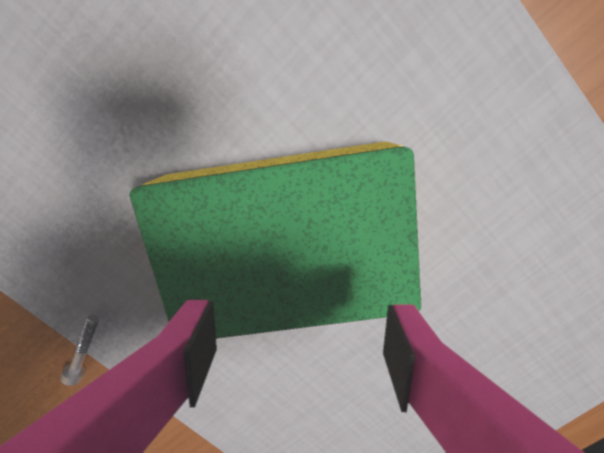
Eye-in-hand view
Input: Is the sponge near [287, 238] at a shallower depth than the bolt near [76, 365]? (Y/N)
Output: Y.
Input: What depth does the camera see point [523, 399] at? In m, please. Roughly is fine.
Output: Maybe 0.21 metres.
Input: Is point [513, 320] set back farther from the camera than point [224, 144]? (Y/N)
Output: Y.
